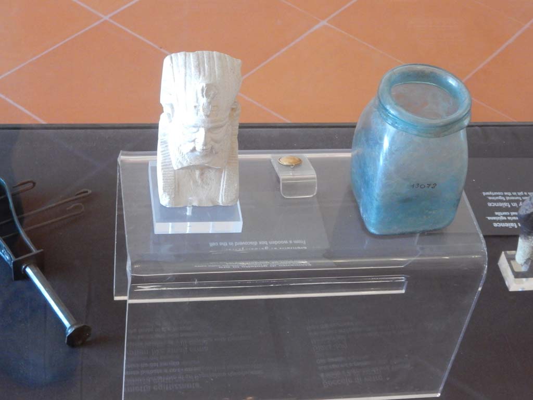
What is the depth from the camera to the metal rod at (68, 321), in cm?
88.4
